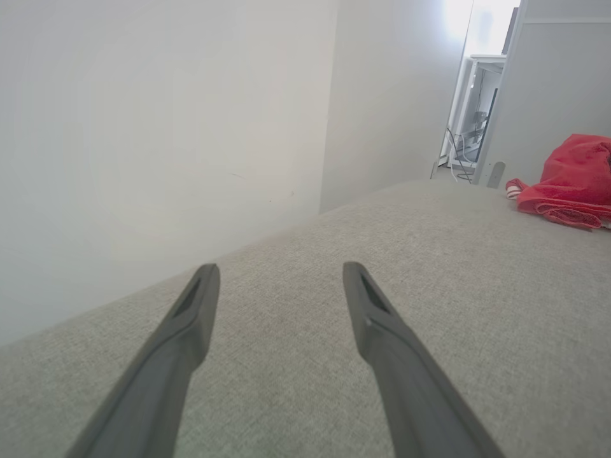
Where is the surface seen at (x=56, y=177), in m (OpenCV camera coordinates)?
(-0.260, -0.054, 0.298)

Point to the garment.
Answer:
(586,184)

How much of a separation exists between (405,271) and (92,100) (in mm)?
350

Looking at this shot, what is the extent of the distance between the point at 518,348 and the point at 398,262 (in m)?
0.107

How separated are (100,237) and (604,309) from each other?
0.480 meters

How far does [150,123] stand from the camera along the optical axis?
357 millimetres

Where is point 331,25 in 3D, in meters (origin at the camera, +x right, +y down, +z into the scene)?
(0.047, -0.373, 0.550)

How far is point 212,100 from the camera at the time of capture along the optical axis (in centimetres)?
41.2

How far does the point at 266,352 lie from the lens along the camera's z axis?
18.2 centimetres

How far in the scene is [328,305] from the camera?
221mm

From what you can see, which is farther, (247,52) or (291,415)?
(247,52)

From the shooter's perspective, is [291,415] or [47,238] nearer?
[291,415]

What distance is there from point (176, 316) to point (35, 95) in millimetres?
320

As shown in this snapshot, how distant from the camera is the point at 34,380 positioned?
0.526 ft

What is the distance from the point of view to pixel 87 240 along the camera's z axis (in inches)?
13.41

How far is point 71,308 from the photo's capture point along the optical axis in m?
0.346

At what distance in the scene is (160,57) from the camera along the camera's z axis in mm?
334

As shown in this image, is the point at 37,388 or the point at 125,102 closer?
the point at 37,388
